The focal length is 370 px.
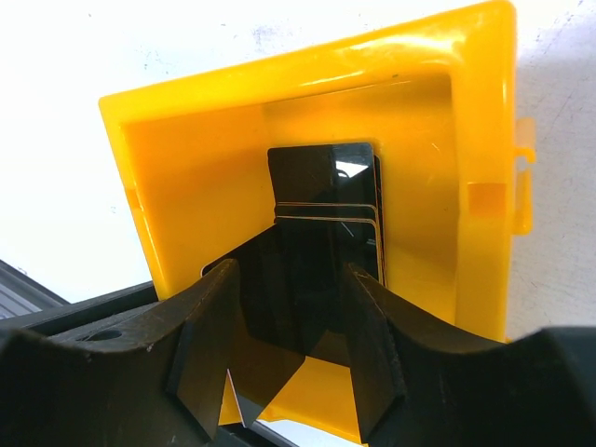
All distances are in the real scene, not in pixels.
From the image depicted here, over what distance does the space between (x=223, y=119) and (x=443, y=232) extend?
0.103 meters

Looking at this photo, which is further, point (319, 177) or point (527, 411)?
point (319, 177)

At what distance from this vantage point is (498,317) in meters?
0.087

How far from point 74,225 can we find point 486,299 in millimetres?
336

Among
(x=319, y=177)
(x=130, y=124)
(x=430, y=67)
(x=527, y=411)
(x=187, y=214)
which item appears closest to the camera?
(x=527, y=411)

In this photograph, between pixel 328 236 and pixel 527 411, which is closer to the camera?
pixel 527 411

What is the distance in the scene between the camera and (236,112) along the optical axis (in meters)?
0.158

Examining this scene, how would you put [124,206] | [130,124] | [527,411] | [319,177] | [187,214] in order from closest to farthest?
[527,411], [130,124], [187,214], [319,177], [124,206]

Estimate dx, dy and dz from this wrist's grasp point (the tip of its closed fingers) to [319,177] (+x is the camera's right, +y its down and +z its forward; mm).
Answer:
(14, -39, 18)

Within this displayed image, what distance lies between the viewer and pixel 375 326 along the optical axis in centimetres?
8.9

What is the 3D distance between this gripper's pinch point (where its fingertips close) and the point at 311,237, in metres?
0.034

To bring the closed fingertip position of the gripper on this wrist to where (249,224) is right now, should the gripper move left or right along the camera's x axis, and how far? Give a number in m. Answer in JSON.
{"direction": "left", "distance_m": 0.019}

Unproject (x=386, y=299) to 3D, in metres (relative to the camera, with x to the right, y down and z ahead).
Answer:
(0.024, 0.021, 0.100)

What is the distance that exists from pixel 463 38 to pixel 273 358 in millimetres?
164

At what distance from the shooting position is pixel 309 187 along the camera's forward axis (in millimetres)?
171

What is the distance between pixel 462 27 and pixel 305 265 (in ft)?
0.445

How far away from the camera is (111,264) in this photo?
1.016 feet

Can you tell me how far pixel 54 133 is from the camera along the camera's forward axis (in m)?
0.285

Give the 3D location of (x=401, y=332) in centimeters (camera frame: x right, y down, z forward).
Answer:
(2.2, 2.3, 7.5)

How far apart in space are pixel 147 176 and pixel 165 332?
0.233 ft

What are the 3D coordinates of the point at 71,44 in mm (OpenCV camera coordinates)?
(-147, -116, 237)

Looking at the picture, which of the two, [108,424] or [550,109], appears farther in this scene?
[550,109]

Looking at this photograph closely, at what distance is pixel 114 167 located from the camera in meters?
0.260

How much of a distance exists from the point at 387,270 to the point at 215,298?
0.310 ft

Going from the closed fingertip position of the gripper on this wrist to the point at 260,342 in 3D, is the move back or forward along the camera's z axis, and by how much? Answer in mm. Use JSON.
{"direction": "forward", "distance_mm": 30}

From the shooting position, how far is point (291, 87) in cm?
8.9

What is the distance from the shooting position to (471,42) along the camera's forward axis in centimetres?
6.8
